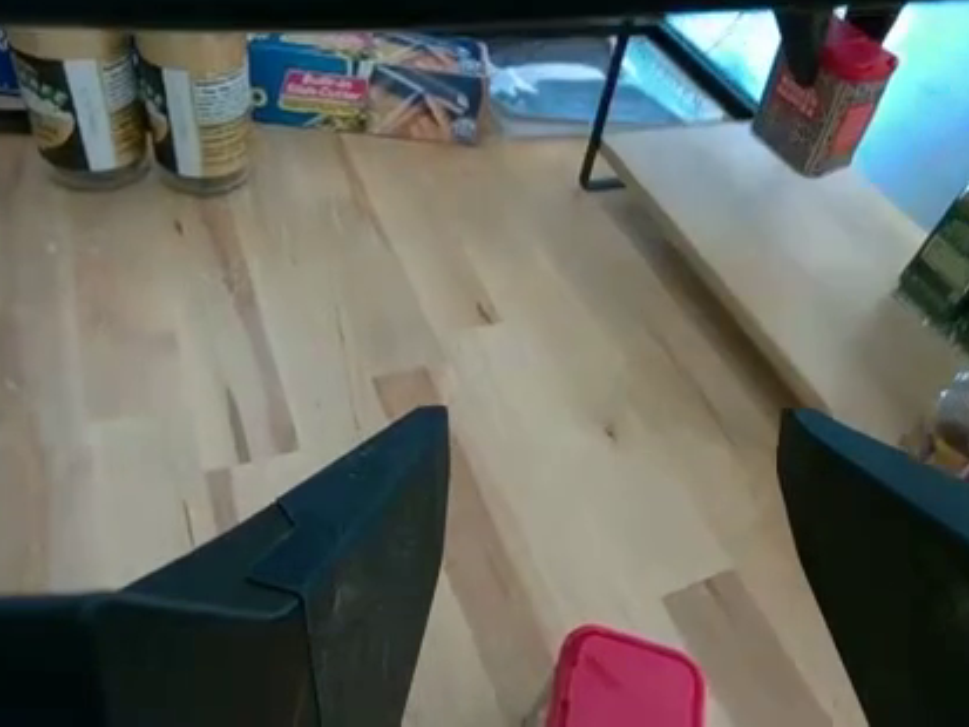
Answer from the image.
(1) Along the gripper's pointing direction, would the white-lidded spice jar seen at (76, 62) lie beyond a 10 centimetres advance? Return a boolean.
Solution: true
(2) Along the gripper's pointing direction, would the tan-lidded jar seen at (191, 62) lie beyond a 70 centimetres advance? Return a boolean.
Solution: false
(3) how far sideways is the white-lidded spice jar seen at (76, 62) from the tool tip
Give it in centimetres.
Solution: left: 26.3 centimetres
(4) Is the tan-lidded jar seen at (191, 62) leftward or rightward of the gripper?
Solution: left
